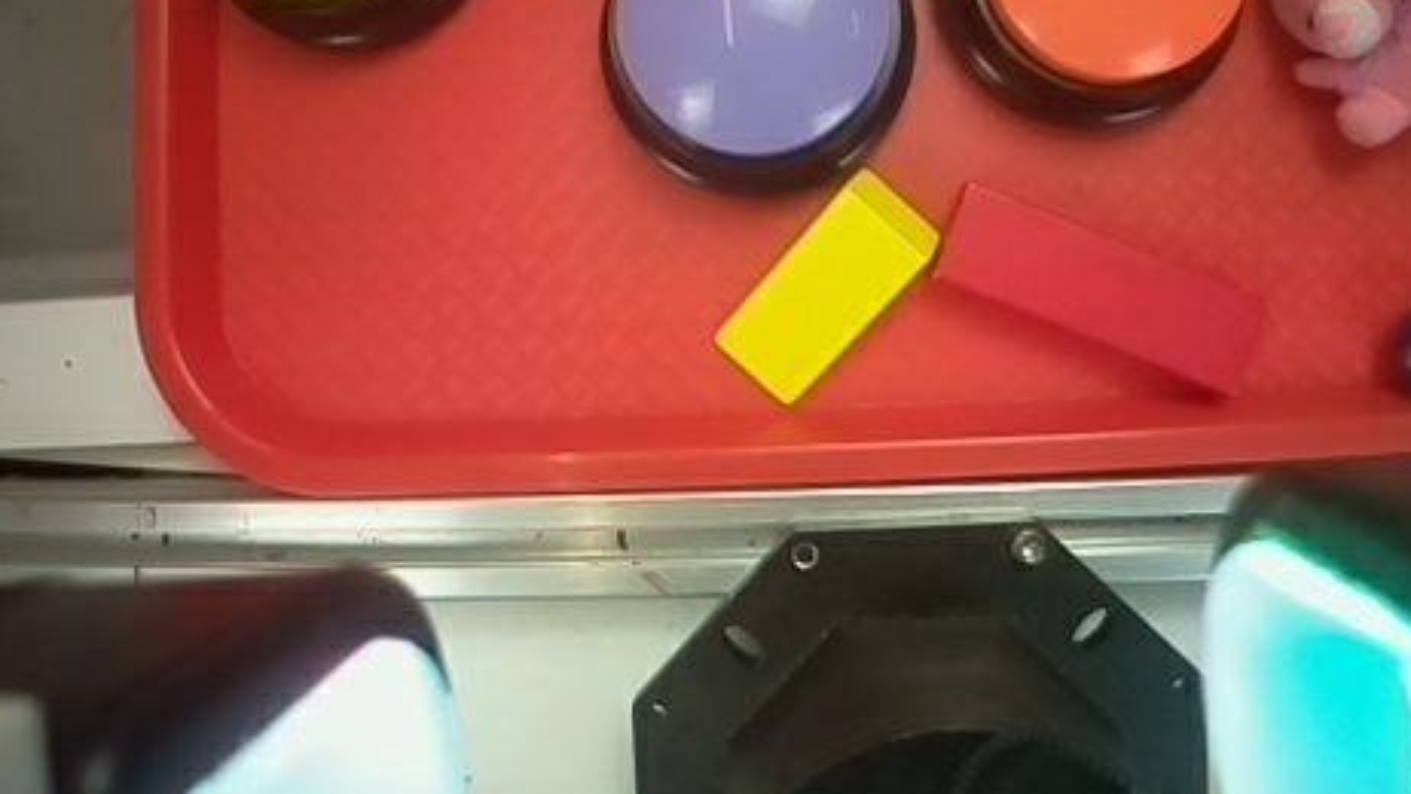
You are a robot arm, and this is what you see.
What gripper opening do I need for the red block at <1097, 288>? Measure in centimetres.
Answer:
2.7 cm
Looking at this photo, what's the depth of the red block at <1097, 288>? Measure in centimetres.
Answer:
27.4 cm
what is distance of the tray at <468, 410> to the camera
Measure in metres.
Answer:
0.283 m
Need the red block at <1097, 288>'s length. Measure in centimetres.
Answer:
9.1 cm
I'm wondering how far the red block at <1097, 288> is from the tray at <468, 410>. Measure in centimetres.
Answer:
17.9 cm
